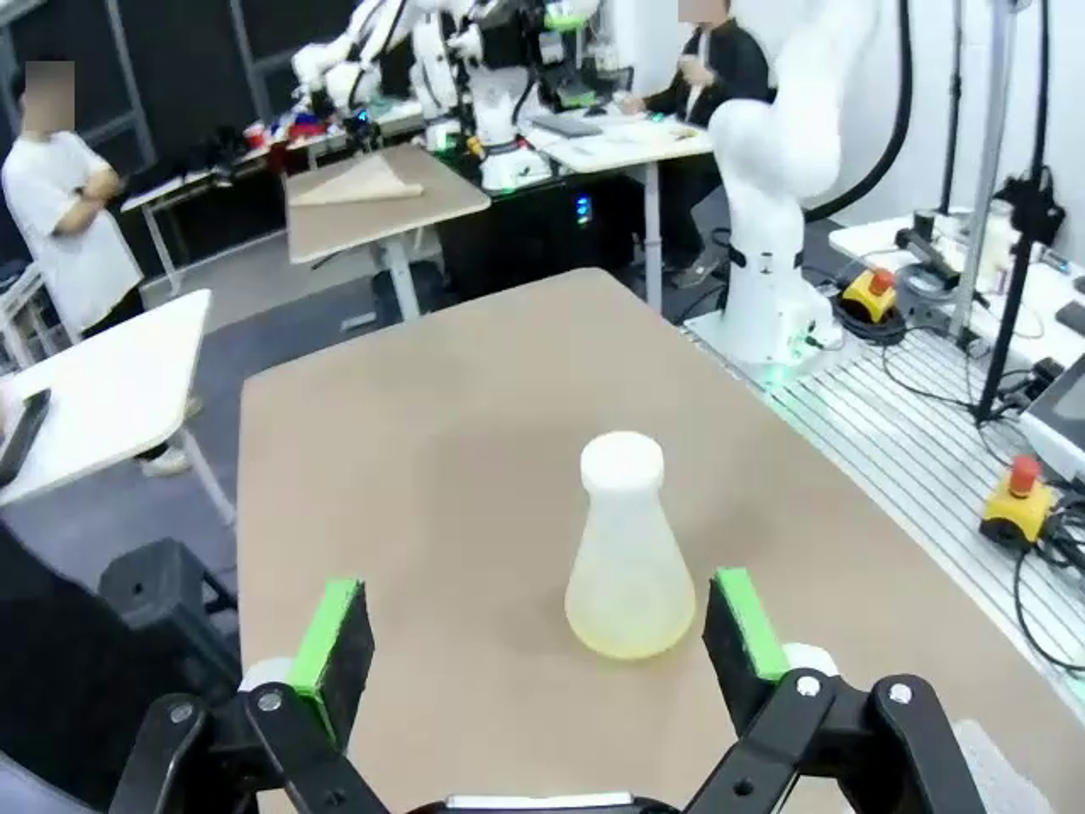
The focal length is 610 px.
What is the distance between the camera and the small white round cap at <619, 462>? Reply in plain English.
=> It's about 37.1 cm away.
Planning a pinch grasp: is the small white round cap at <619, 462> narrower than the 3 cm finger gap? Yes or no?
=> No.
